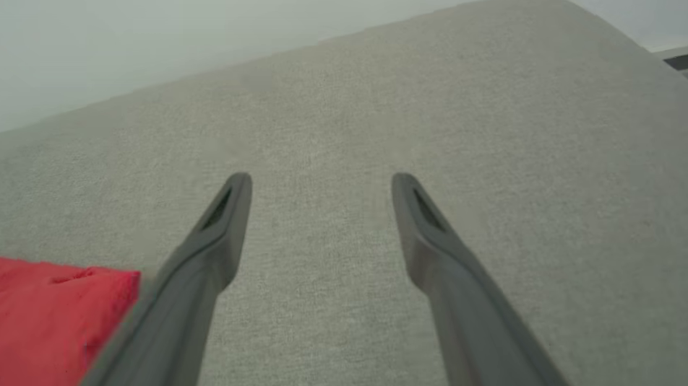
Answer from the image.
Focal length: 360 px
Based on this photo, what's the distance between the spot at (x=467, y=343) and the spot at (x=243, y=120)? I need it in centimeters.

32.6

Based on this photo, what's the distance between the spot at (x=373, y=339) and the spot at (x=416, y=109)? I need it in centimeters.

19.5

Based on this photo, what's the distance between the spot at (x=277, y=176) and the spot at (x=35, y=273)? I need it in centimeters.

20.7

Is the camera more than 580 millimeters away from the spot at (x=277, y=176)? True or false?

False.

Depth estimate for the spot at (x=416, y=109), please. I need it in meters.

0.314

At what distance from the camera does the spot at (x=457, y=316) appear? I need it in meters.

0.069

